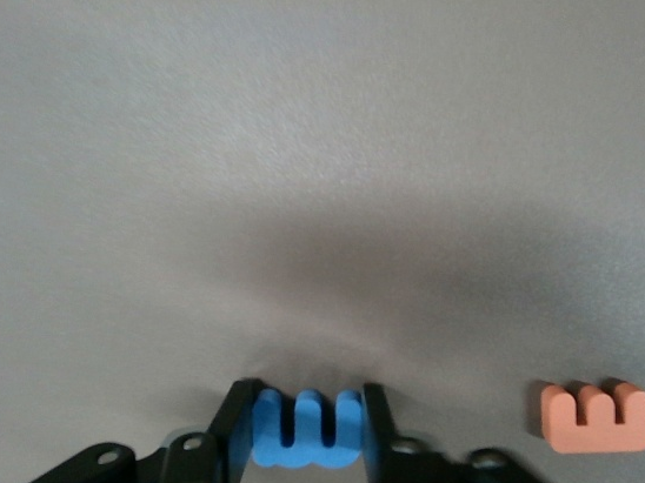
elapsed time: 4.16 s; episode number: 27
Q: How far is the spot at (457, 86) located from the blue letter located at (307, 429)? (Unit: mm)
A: 120 mm
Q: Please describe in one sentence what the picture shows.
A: The picture shows a black two-fingered gripper around a blue E-shaped piece above a plain grey surface, with a similar orange piece partly visible at the right edge.
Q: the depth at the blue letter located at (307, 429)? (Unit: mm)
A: 148 mm
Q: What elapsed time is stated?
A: 4.16 s
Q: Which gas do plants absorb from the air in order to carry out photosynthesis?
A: Plants absorb carbon dioxide from the air for photosynthesis.
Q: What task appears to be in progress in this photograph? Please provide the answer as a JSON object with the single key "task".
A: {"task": "picking up or placing a blue E-shaped piece with a gripper"}
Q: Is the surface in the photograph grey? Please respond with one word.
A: Yes
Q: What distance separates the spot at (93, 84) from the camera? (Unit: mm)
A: 153 mm
